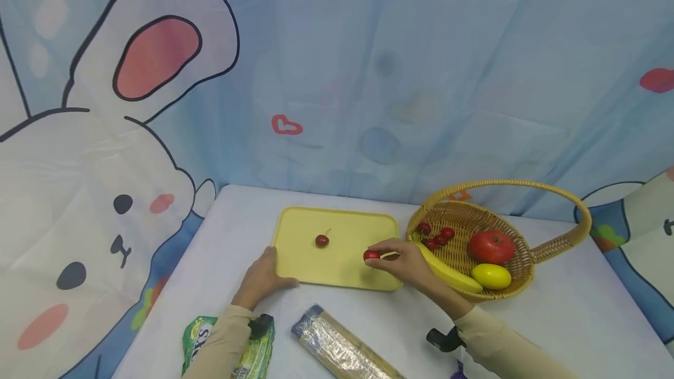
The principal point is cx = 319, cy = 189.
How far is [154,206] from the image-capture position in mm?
528

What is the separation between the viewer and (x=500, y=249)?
56.5cm

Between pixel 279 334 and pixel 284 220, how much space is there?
0.29 m

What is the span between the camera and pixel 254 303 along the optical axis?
0.46 meters

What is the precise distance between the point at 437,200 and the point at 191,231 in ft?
1.85

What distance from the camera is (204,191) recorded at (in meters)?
0.67

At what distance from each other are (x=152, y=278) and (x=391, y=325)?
0.50m

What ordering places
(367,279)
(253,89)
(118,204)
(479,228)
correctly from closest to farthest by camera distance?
(118,204)
(253,89)
(367,279)
(479,228)

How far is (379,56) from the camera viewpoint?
0.45 m

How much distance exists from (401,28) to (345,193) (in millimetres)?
446

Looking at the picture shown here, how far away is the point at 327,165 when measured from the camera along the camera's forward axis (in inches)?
25.94

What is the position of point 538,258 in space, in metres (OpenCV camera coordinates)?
(0.438, 0.152, 0.516)

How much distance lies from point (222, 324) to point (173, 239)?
27.7 cm

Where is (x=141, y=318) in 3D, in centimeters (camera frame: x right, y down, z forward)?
(-34.8, 28.1, 50.8)

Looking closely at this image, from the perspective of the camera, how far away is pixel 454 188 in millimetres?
445

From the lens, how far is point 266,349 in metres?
0.47

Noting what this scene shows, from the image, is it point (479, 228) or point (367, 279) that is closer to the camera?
point (367, 279)

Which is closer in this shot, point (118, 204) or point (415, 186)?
point (118, 204)

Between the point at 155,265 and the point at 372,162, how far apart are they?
0.55 m

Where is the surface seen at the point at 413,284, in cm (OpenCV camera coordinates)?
(15.9, 17.7, 43.4)

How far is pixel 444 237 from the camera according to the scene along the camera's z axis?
2.060ft

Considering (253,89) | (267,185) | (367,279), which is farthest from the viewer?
(267,185)

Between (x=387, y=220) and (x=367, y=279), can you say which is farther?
(x=387, y=220)
